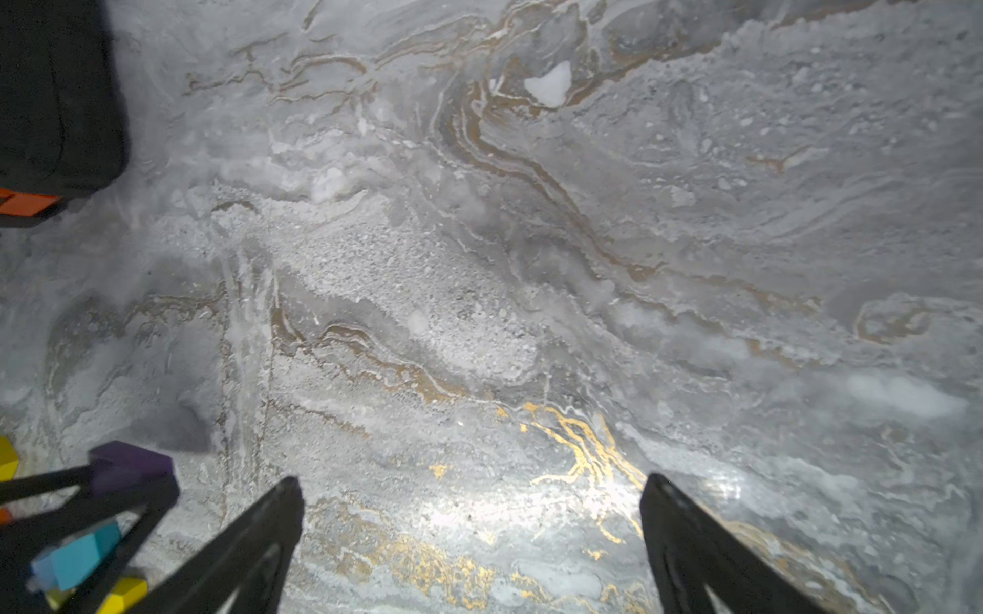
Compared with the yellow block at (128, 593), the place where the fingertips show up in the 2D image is higher.
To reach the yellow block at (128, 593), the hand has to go left.
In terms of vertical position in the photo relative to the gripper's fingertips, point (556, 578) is further down.
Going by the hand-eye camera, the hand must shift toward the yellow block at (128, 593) down.
